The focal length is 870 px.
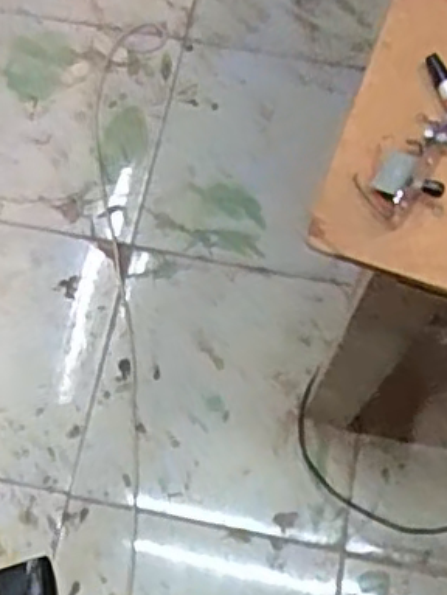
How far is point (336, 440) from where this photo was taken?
4.191 feet

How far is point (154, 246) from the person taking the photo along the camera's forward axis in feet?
4.562

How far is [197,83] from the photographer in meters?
1.482

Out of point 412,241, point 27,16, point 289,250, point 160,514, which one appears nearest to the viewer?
point 412,241

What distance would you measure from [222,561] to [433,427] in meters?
0.363

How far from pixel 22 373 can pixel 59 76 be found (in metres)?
0.520

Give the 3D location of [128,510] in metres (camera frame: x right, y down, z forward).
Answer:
(-0.137, 0.303, 1.251)

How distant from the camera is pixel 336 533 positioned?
123.4 cm

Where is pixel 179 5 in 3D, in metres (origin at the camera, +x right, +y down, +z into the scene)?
(-0.079, -0.518, 1.529)

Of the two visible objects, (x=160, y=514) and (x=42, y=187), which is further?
(x=42, y=187)

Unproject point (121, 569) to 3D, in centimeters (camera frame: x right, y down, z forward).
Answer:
(-14.3, 38.0, 122.8)

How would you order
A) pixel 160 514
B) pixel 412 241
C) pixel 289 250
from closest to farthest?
pixel 412 241 → pixel 160 514 → pixel 289 250

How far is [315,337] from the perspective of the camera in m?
1.345

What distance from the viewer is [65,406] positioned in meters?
1.308

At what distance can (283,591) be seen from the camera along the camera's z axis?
1.215 m

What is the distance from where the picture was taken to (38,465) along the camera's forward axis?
4.190ft

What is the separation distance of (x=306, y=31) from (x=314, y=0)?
67 mm

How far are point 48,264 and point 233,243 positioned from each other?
0.297 meters

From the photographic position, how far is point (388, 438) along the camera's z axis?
129.0 centimetres

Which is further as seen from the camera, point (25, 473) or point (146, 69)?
point (146, 69)

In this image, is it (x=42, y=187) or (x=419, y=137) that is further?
(x=42, y=187)

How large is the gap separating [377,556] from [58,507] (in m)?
0.455

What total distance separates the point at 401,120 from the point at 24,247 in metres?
0.866
